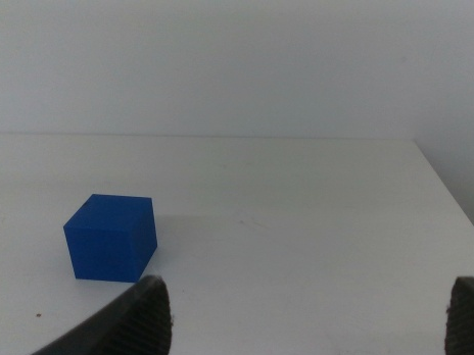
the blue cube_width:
8 cm
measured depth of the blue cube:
35 cm
